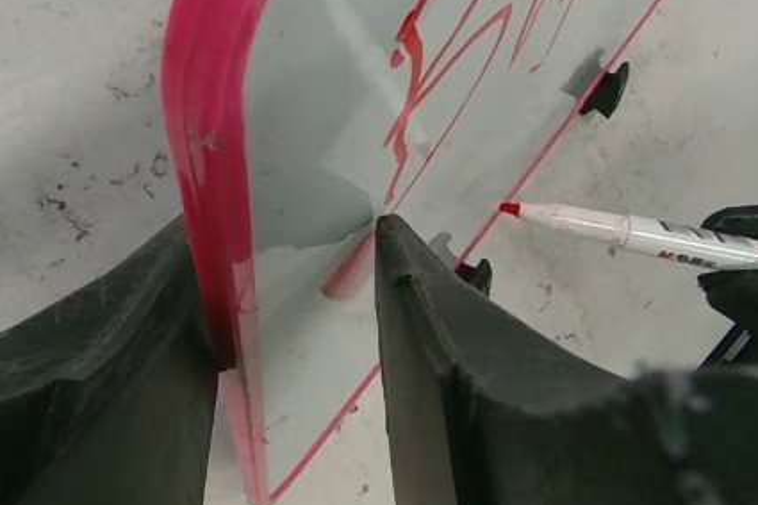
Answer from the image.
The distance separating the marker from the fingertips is 11.5 cm.
